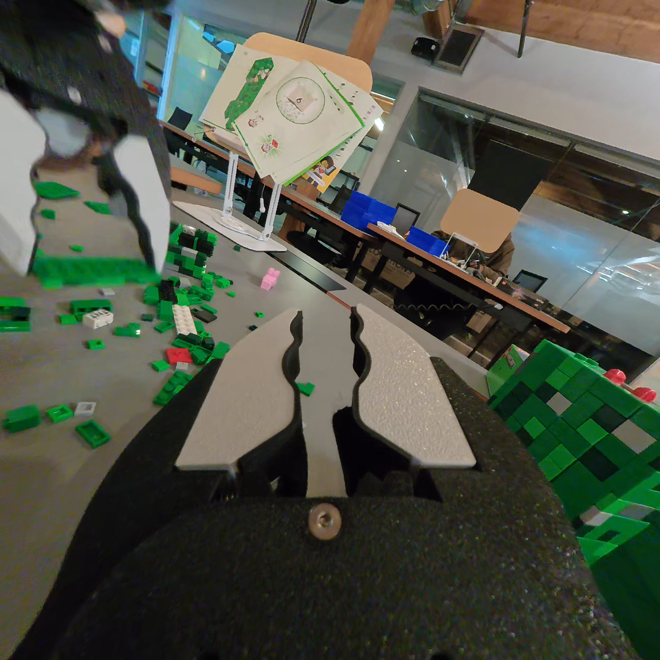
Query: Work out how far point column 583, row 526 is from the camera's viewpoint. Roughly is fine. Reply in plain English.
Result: Measured from the camera, point column 583, row 526 is 11 cm away.
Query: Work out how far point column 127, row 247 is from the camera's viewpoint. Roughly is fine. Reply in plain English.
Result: Measured from the camera, point column 127, row 247 is 34 cm away.
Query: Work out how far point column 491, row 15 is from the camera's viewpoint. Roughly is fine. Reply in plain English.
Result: Measured from the camera, point column 491, row 15 is 287 cm away.
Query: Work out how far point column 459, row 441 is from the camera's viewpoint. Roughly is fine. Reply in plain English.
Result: Measured from the camera, point column 459, row 441 is 7 cm away.
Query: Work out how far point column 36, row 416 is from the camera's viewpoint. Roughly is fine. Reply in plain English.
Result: Measured from the camera, point column 36, row 416 is 14 cm away.
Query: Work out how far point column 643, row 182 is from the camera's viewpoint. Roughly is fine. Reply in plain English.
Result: Measured from the camera, point column 643, row 182 is 269 cm away.
